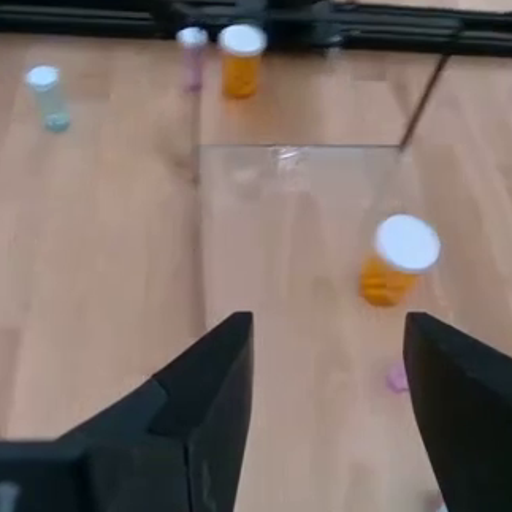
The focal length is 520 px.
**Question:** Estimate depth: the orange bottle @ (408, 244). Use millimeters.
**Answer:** Somewhere near 362 millimeters.

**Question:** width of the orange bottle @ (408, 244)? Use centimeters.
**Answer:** Somewhere near 4.1 centimeters.

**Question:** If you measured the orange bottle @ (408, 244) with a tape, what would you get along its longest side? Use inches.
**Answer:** Maybe 3.0 inches.

